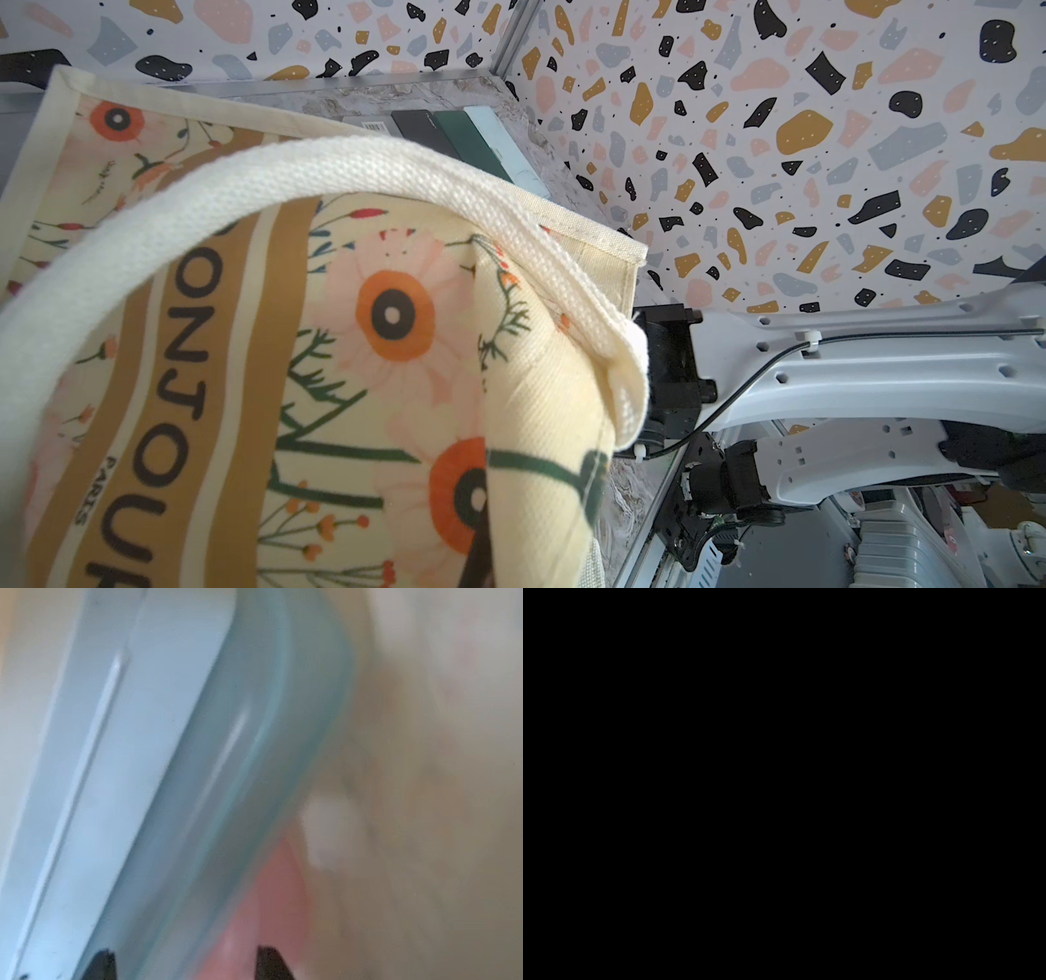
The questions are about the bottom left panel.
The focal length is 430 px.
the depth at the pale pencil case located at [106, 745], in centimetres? 8.4 centimetres
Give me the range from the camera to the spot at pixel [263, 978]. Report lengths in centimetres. 9.2 centimetres
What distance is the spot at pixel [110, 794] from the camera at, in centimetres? 9.1 centimetres
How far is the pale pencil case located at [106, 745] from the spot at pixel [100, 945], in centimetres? 5.4 centimetres
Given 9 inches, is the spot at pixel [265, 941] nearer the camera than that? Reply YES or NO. YES
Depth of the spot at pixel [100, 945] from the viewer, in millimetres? 111 millimetres
